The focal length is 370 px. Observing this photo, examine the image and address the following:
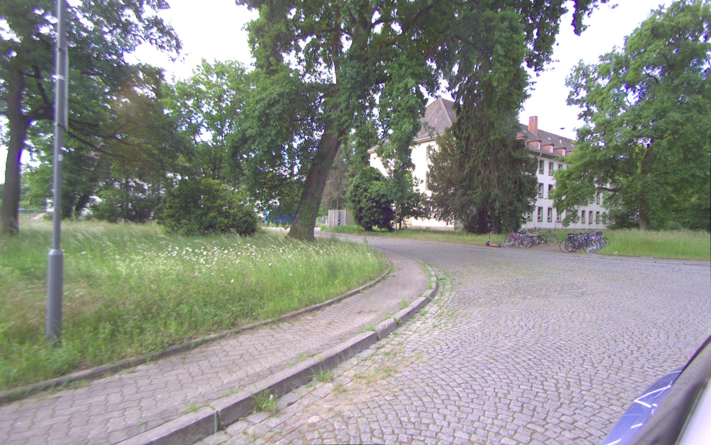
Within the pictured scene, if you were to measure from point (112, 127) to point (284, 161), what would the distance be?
30.7 ft

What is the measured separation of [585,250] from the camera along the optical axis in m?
20.7

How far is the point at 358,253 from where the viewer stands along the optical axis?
38.8ft

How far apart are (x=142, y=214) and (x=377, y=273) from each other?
120ft

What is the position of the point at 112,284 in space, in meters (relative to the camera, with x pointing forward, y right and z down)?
(4.95, -3.22, 0.86)

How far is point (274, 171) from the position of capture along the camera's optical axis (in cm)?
1985

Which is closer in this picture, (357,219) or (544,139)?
(357,219)

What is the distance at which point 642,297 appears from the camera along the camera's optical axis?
7727 mm

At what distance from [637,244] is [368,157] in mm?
16544

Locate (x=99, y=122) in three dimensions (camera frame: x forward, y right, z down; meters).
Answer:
(22.04, -15.04, -5.51)

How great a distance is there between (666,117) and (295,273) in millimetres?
38306

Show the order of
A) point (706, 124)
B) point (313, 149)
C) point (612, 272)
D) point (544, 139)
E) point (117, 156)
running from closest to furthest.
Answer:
point (612, 272), point (313, 149), point (117, 156), point (706, 124), point (544, 139)

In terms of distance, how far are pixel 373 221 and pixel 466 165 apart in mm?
10227

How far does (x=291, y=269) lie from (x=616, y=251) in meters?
19.7

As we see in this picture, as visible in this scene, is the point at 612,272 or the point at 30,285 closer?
the point at 30,285

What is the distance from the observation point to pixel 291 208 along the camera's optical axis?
17971mm

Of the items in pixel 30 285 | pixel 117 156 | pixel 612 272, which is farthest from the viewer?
pixel 117 156

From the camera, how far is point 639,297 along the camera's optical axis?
7.76 metres

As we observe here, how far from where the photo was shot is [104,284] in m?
4.74

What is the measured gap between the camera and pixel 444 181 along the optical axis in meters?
31.5

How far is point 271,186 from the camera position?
2008cm

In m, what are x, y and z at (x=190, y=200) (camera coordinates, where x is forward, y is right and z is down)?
(21.88, -9.57, -1.02)

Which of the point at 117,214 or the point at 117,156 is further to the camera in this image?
the point at 117,214
